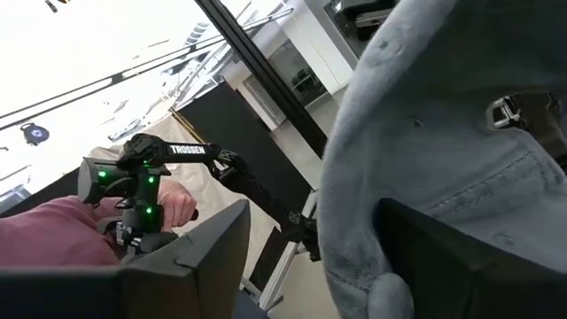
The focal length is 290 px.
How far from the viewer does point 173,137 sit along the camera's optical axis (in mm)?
2368

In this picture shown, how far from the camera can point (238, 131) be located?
2.918m

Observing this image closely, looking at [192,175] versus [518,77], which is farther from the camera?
[192,175]

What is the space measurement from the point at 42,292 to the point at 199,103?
2.889m

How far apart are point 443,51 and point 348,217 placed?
6.6cm

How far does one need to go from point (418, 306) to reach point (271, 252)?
100.85 inches

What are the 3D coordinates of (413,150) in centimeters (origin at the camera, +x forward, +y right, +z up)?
(10.9, 4.9, 0.4)

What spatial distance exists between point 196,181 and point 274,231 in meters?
0.844

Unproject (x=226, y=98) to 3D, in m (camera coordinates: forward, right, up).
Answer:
(3.026, -0.618, 0.656)

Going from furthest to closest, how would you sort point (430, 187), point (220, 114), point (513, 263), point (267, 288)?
point (220, 114)
point (267, 288)
point (430, 187)
point (513, 263)

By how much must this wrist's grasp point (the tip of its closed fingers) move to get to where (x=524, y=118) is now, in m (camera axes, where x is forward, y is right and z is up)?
(0.371, 0.396, 0.091)

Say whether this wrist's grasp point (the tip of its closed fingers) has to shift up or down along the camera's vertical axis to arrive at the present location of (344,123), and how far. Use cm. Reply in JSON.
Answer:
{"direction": "up", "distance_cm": 3.0}

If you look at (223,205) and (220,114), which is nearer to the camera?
(223,205)

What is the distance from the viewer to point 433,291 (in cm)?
7.2

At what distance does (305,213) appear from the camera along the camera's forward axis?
2961 mm

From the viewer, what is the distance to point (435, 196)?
108mm

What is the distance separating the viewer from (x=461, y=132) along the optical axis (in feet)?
0.368

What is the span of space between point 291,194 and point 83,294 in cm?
303.1

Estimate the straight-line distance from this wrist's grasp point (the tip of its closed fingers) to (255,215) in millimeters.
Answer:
2578

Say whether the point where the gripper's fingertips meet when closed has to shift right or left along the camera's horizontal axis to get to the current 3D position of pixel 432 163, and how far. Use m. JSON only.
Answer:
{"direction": "right", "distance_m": 0.046}

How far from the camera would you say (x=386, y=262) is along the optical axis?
96 millimetres

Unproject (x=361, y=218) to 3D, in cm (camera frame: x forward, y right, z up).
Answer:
(9.5, 2.5, -1.9)

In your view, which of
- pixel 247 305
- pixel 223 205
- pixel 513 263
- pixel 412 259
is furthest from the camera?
pixel 223 205

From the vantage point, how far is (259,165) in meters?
2.905

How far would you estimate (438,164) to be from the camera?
110 millimetres

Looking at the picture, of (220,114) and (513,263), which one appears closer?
(513,263)
